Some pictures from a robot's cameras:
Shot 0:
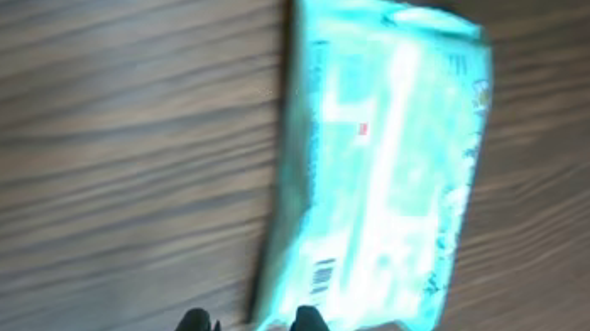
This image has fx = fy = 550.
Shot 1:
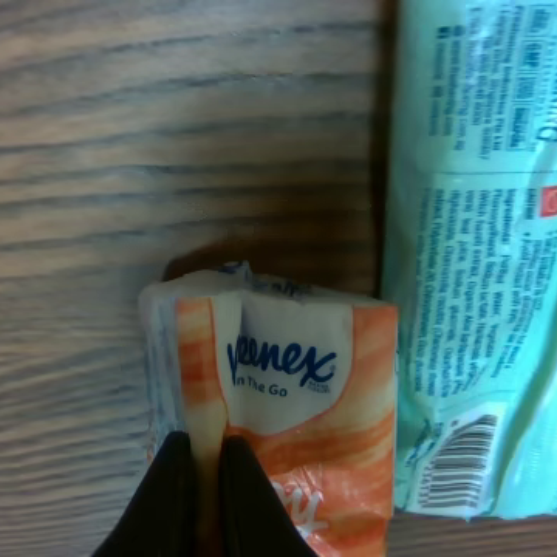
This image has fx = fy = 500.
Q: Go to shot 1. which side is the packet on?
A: Right
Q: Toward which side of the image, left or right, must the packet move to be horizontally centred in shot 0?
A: Left
